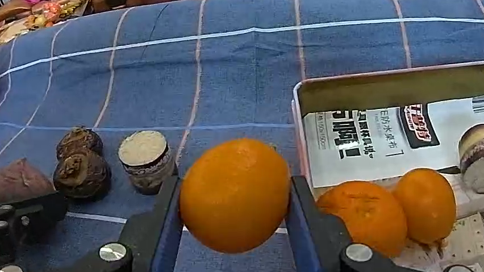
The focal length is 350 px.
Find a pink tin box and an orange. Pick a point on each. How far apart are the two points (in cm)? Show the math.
Pink tin box: at (390, 90), depth ≈ 22.3 cm
Orange: at (235, 192), depth ≈ 10.0 cm
Difference in the image plane ≈ 11.3 cm
Depth difference = 22.3 − 10.0 = 12.3 cm
Distance = √(difference in the image plane² + depth difference²) = √(11.3² + 12.3²) = 16.7 cm
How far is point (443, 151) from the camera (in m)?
0.200
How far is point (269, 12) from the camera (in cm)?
30.3
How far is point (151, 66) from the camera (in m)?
0.316
